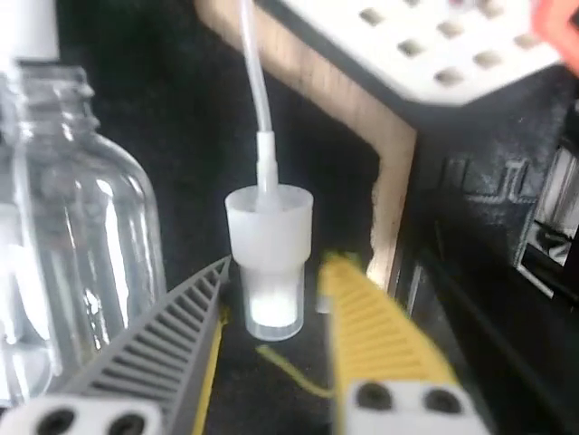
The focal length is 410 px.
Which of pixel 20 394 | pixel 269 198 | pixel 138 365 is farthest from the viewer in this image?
pixel 20 394

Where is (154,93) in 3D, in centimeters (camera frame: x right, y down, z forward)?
(-3.6, -3.4, 11.9)

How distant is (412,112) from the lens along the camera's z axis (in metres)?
0.12

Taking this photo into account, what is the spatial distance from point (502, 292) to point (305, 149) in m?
0.07

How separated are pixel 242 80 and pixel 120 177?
0.148 ft

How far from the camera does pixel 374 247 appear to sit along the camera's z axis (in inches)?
5.27

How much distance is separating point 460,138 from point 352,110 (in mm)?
33

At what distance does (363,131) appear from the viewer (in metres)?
0.12

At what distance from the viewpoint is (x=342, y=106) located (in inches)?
4.69

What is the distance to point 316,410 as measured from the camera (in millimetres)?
155

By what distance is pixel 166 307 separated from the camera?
0.10 m

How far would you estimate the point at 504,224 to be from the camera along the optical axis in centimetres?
12.6

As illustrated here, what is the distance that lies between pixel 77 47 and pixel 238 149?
0.05 metres

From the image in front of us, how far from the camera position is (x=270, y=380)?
150 millimetres

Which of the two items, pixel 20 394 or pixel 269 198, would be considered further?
pixel 20 394

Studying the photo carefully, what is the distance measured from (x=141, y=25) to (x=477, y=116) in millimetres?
97

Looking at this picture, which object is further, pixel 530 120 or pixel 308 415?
pixel 308 415

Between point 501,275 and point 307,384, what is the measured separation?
0.253ft

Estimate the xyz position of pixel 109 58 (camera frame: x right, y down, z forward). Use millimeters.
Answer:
(-47, -43, 116)

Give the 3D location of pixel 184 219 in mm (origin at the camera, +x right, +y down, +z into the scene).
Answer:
(-30, 2, 131)

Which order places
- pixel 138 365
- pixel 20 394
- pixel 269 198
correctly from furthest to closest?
pixel 20 394 > pixel 269 198 > pixel 138 365

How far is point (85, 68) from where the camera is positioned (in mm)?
116
